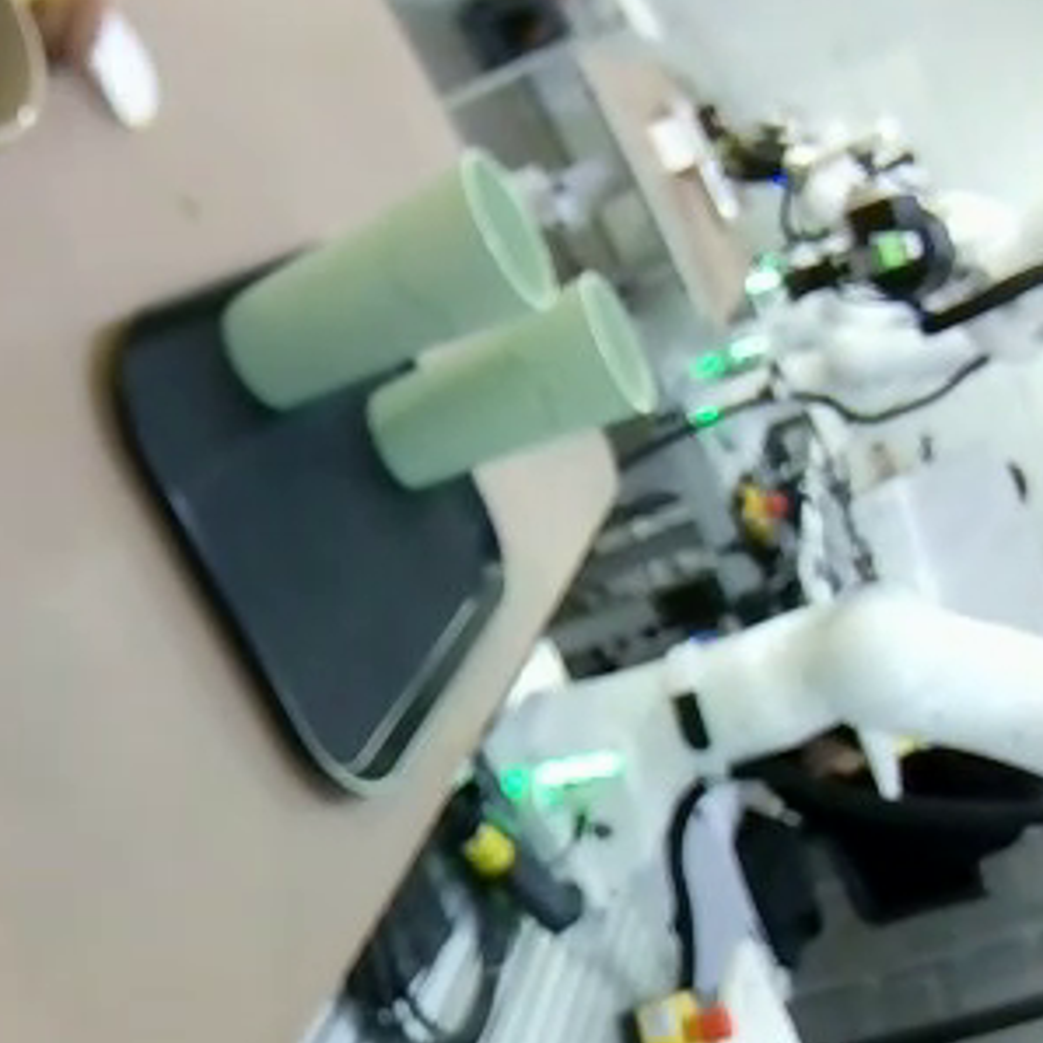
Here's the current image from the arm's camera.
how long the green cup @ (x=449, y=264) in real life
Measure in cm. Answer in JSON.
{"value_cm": 17.5}
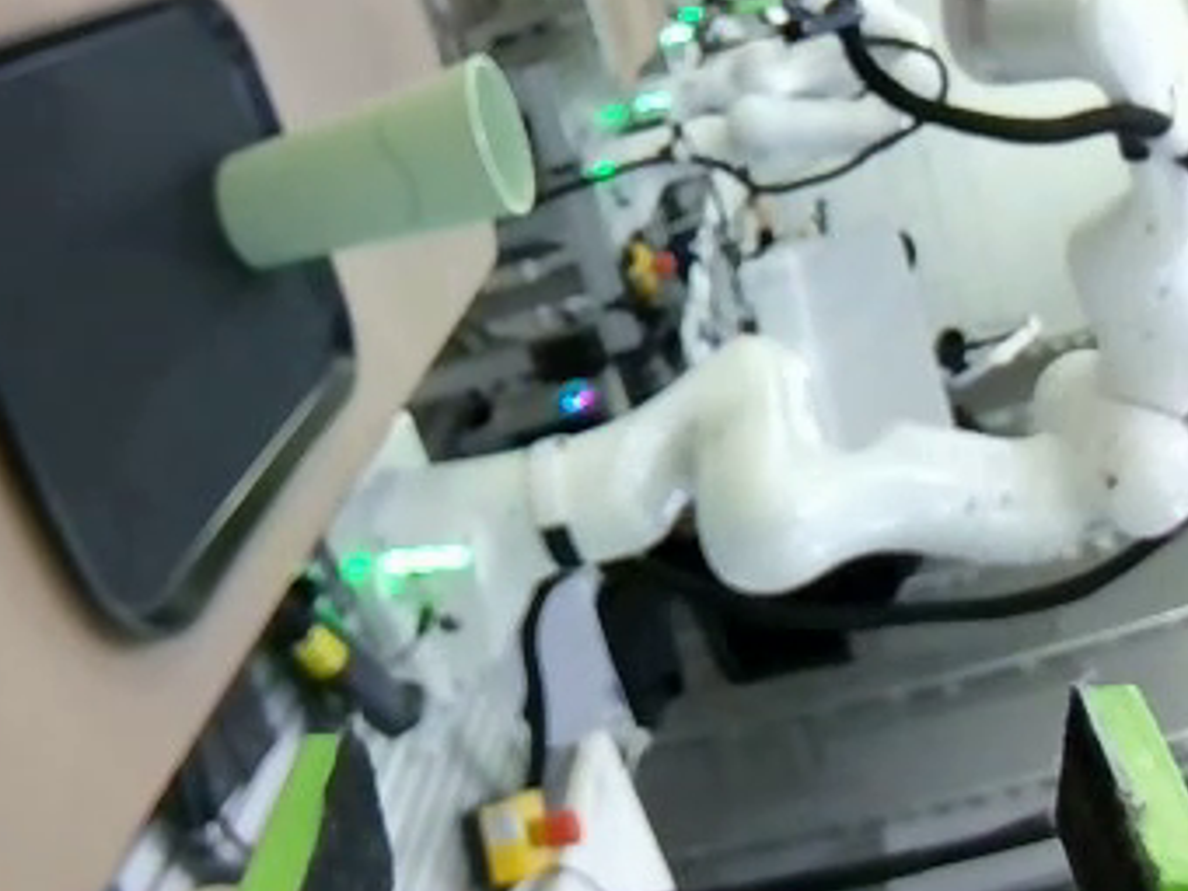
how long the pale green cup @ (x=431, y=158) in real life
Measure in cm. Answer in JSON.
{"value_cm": 17.9}
